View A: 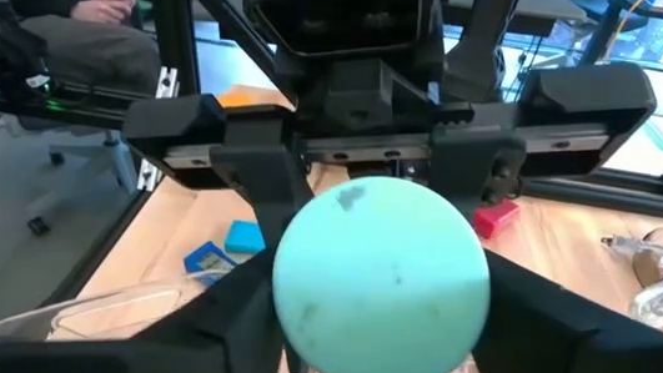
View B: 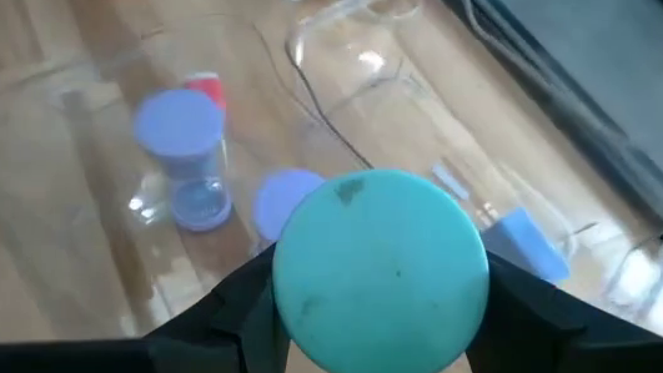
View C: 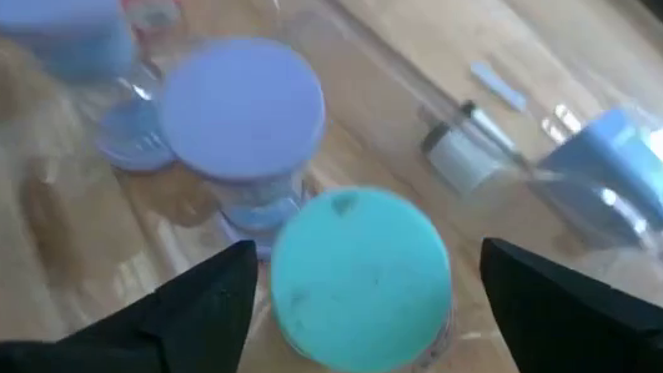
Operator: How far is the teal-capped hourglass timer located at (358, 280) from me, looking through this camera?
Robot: 93 mm
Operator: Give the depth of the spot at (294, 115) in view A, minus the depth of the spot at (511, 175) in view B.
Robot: -207 mm
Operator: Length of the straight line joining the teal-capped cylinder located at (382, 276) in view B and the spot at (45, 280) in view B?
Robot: 266 mm
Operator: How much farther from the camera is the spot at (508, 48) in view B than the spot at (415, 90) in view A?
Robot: 297 mm
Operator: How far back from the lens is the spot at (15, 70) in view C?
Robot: 224 mm
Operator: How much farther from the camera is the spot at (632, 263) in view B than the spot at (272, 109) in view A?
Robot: 187 mm
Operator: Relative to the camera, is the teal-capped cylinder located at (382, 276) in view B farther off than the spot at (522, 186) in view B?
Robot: no
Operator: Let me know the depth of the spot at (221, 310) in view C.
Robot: 81 mm
